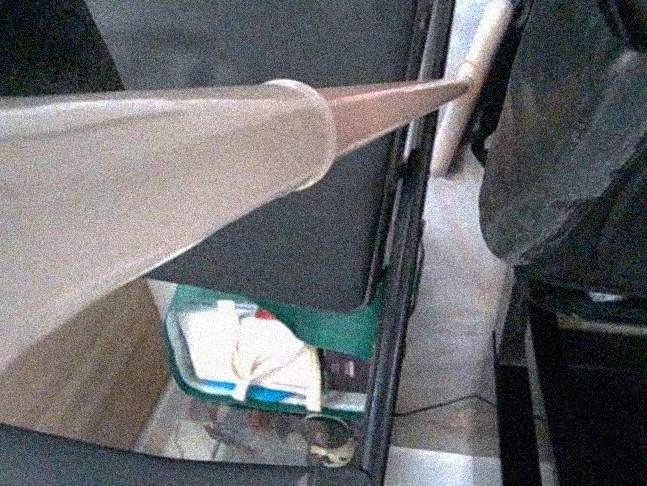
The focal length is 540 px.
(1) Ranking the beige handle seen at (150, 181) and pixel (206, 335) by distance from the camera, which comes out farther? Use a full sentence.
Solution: Comparing pixel (206, 335) and the beige handle seen at (150, 181), the more distant object is pixel (206, 335).
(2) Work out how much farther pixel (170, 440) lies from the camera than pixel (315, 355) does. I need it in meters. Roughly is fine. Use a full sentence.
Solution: With pixel (315, 355) set to zero depth, pixel (170, 440) sits at 0.23 meters.
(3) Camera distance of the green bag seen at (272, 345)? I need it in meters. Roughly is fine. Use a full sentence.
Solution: The green bag seen at (272, 345) appears at a camera distance of 0.83 meters.
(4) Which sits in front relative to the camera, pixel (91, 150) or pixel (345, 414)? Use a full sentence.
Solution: When pixel (91, 150) and pixel (345, 414) are compared by distance to the camera, the closer is pixel (91, 150).
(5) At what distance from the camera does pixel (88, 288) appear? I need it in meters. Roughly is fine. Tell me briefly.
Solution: The camera is separated from pixel (88, 288) by 0.05 meters.
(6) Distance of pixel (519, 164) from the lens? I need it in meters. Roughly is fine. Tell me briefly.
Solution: Pixel (519, 164) lies at roughly 0.08 meters from the camera.
